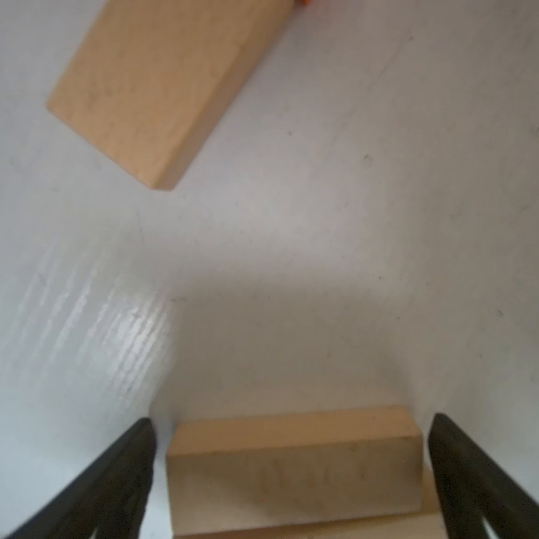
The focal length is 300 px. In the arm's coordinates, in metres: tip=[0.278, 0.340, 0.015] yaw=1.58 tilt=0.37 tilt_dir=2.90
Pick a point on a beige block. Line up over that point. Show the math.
Beige block: at (293, 470)
Spot straight below the gripper: (284, 437)
Offset right in the picture ≈ 0.002 m
Offset up in the picture ≈ -0.003 m
Picture right, in the arm's axes = (cos(yaw), sin(yaw)) = (cos(1.58), sin(1.58)) = (-0.009, 1.000)
Picture up, in the arm's axes = (-sin(yaw), cos(yaw)) = (-1.000, -0.009)
Move = offset right × picture right + offset up × picture up = 0.002 × (-0.009, 1.000) + (-0.003) × (-1.000, -0.009) = (0.003, 0.002) m
Target = tip + move = (0.278, 0.340) + (0.003, 0.002) = (0.281, 0.342) m
Length of the move = √(0.003² + 0.002²) = 0.004 m
Already lined up (within 0.02 m)? 0.004 < 0.02, so yes
